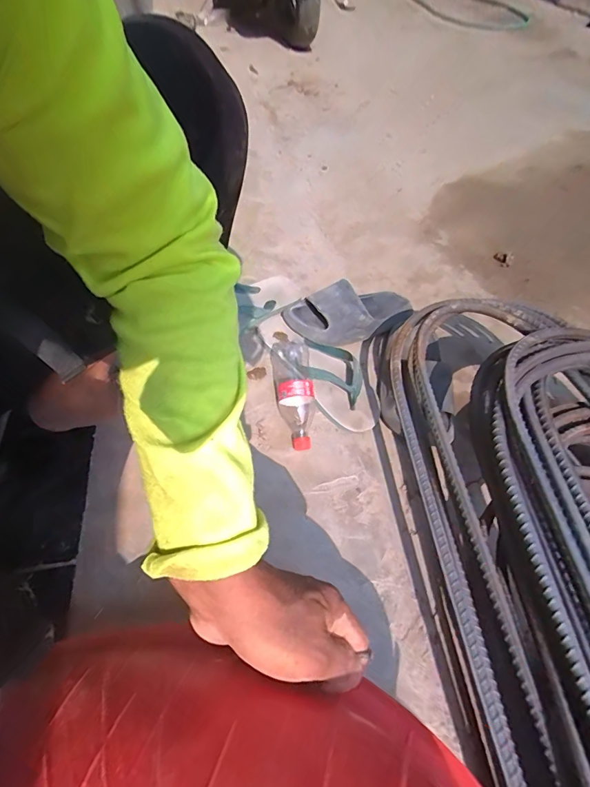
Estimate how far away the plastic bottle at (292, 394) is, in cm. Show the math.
Endpoints: (286, 338), (302, 451)
True size ~ 17.9 cm
Apparent size = sqrt((302 - 286)**2 + (451 - 338)**2) = 114 px
Focal length ~ 400 px
Distance = focal length * true size / apparent size = 400 * 17.9 / 114 = 62.8 cm
